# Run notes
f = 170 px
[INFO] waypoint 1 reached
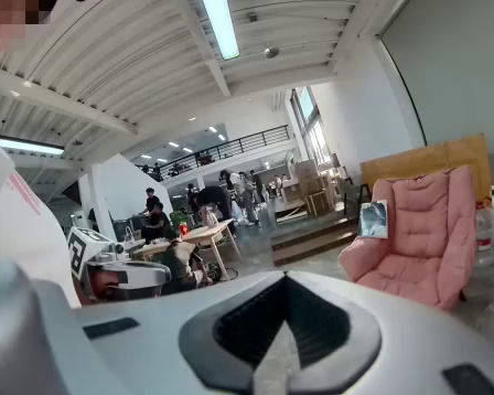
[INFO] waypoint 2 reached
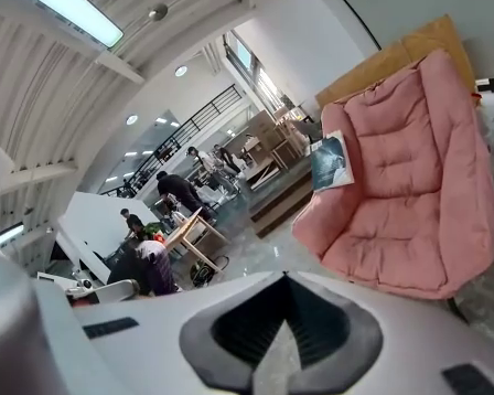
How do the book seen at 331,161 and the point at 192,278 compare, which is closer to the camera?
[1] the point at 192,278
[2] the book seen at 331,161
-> 2
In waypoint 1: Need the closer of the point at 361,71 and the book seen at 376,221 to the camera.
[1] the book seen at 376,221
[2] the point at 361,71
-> 1
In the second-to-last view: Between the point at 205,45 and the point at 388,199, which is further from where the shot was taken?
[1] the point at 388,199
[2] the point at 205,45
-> 2
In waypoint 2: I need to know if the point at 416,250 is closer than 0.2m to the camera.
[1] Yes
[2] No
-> 2
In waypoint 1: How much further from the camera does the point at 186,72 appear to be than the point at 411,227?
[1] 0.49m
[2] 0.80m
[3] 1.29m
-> 3
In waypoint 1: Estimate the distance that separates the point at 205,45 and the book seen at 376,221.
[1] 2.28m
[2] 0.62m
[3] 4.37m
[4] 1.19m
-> 1
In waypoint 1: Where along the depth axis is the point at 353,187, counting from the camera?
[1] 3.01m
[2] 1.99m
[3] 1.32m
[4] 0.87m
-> 2
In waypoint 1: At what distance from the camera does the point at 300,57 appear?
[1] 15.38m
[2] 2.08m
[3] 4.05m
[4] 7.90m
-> 2
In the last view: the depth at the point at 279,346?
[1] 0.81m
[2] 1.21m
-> 1
